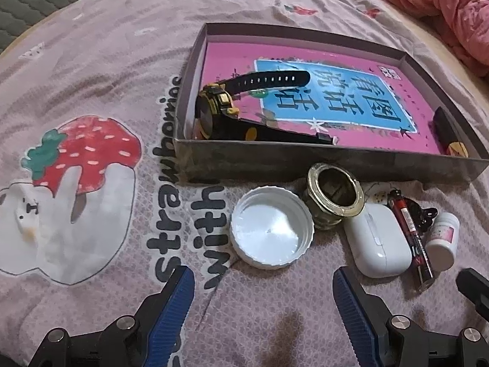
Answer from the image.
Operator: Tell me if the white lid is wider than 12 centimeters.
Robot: no
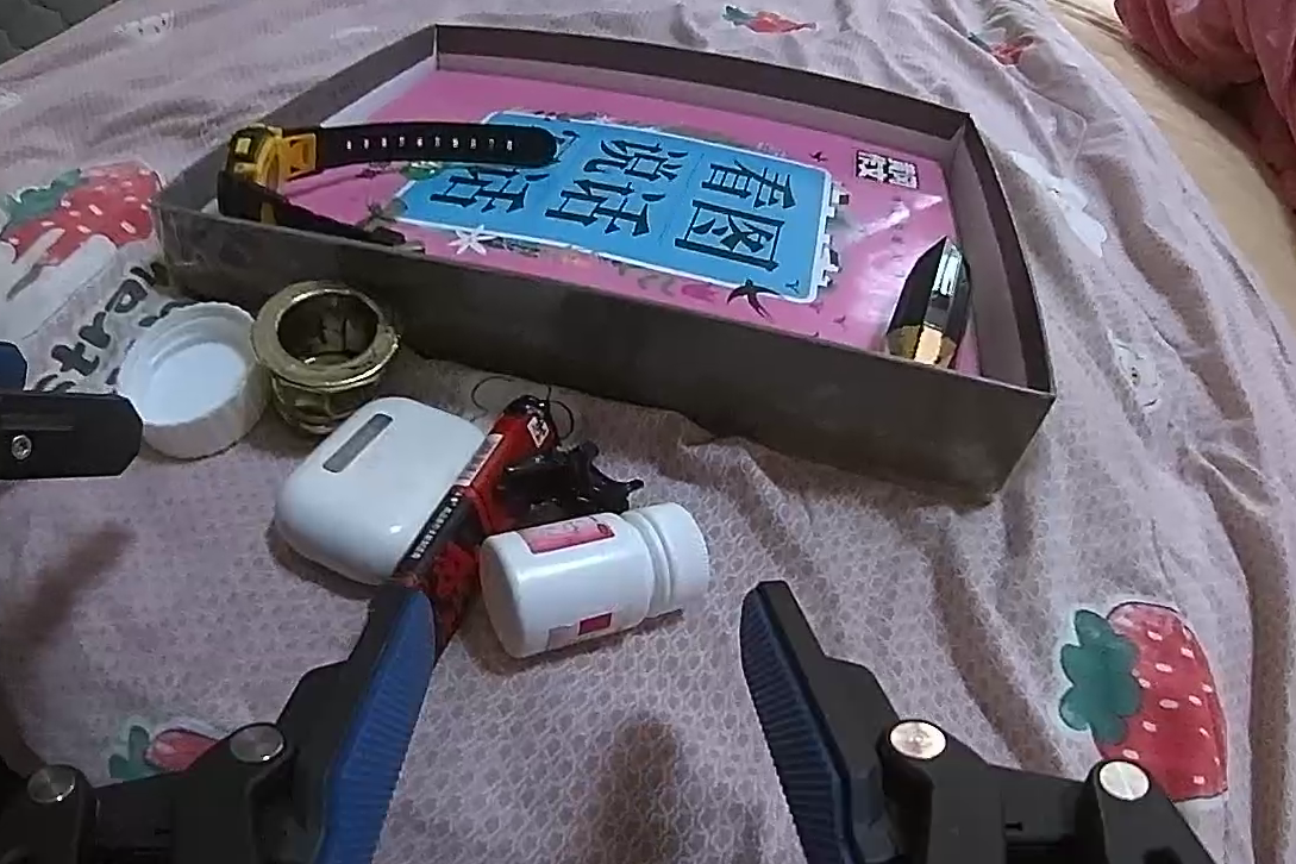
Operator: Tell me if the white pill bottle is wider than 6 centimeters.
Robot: no
